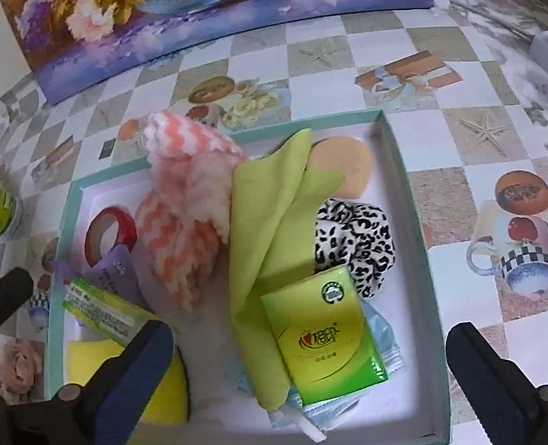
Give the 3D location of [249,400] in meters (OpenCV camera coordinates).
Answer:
(-0.018, 0.115, 0.190)

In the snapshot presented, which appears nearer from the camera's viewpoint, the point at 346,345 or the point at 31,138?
the point at 346,345

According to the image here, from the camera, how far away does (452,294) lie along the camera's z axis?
7.35 inches

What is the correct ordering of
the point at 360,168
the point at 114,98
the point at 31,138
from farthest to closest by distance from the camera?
the point at 31,138 > the point at 114,98 > the point at 360,168

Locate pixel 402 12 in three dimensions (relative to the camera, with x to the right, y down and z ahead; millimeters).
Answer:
(144, -249, 306)

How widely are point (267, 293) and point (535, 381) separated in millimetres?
187

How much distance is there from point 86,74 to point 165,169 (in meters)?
0.334

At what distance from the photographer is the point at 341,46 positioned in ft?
0.988

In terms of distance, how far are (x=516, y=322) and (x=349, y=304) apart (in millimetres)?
127

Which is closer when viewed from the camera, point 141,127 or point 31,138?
point 141,127

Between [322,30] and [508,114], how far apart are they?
0.717ft

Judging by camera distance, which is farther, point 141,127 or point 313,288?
point 141,127

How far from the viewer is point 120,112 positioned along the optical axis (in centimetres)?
35.4

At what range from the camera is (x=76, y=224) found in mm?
275

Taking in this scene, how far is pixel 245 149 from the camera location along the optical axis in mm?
259

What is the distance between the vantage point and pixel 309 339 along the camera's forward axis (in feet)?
0.499

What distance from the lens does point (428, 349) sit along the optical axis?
16.9 centimetres

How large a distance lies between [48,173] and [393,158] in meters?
0.404

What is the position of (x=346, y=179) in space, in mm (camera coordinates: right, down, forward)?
(50, -30, 222)

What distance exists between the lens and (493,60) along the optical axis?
251 mm

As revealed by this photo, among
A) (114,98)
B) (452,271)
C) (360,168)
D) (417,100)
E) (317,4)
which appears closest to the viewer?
(452,271)

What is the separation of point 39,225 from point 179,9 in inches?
12.14

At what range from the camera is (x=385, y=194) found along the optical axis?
22.3 cm
